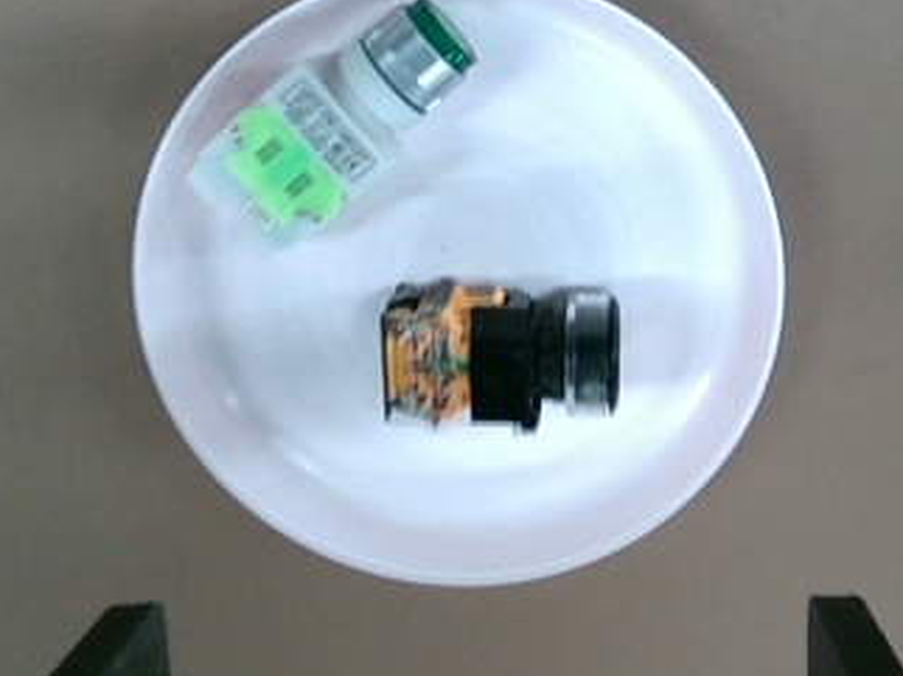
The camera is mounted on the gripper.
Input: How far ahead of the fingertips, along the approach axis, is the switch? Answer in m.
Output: I'd say 0.142 m.
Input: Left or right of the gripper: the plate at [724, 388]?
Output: Confirmed: right.
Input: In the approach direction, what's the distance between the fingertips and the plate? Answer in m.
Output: It's 0.159 m.
